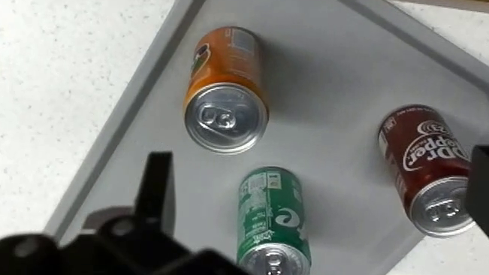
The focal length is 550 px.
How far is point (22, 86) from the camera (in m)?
0.470
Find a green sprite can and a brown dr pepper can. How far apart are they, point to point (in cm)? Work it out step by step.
Green sprite can: at (271, 222), depth ≈ 42.3 cm
Brown dr pepper can: at (428, 162), depth ≈ 38.7 cm
Gap in the image plane ≈ 11.8 cm
Depth gap = 42.3 − 38.7 = 3.6 cm
Straight-line distance = √(gap in the image plane² + depth gap²) = √(11.8² + 3.6²) = 12.3 cm
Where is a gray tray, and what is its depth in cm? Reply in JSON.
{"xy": [358, 61], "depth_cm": 44.7}
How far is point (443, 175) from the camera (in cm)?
37.3
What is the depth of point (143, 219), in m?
0.116
